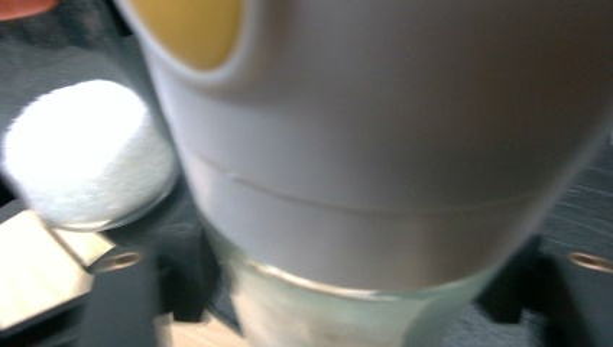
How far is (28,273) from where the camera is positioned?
35.2cm

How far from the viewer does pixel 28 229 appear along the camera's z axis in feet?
1.315

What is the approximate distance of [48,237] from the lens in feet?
1.293

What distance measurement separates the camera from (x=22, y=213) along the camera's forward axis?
0.424 metres

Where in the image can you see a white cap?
[375, 145]

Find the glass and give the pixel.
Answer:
[326, 310]

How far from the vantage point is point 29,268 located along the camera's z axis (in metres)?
0.358

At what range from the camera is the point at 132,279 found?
2.34 inches

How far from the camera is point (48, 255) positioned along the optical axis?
375 mm

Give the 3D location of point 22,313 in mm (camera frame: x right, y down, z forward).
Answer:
(-292, 144, 322)

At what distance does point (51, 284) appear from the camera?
0.349 metres

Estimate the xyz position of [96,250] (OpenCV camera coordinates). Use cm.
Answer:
(-25.8, 9.6, 38.4)
